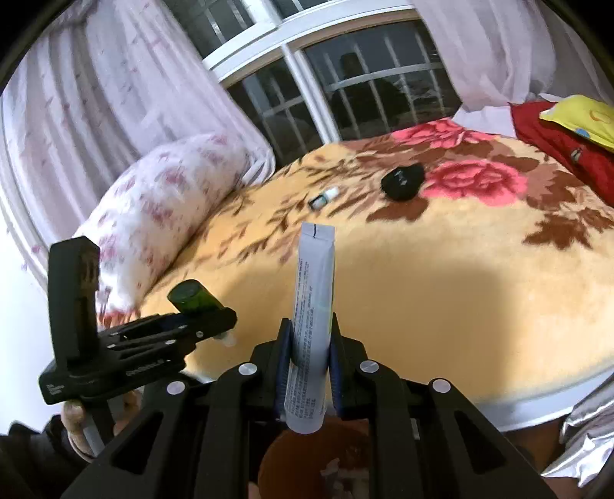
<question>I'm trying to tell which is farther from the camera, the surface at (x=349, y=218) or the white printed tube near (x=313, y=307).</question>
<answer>That would be the surface at (x=349, y=218).</answer>
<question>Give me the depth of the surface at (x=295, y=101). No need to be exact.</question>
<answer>Roughly 72 cm from the viewpoint.</answer>
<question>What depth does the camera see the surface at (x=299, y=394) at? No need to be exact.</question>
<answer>Its depth is about 10 cm.</answer>
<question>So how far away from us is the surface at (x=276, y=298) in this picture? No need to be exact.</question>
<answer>The surface at (x=276, y=298) sits about 25 cm away.</answer>
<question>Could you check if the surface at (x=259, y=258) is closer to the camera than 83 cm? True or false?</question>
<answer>True.</answer>
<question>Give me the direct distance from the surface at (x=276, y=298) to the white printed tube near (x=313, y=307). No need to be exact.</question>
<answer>15 cm</answer>
